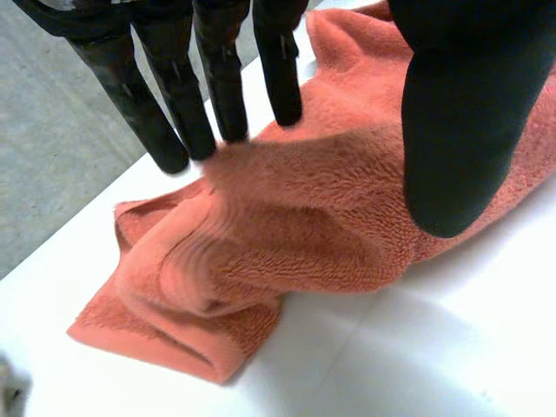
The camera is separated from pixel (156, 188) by 0.491 m.
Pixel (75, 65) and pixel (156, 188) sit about 0.241 m from each other.
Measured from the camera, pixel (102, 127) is 0.564 m away.
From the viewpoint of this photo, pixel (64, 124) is 0.528 m away.
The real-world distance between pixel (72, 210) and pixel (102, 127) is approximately 0.147 m.
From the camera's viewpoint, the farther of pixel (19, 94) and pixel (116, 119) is pixel (116, 119).
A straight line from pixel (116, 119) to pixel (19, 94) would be 0.133 m long.
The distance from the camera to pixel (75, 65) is 0.523 m.
